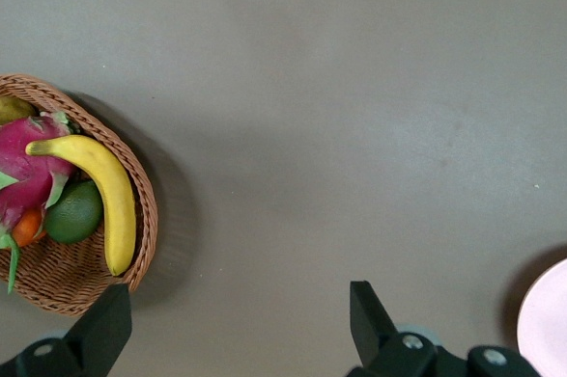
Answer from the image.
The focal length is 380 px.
Input: If arms enter from the left and right edges of the photo and the nearer arm always does the grasp, should the left arm take the pink plate at column 545, row 318?
Output: no
Input: If the image were mistakenly rotated 180 degrees, which side of centre would the basket at column 62, row 278 land on, left or right?
Output: right
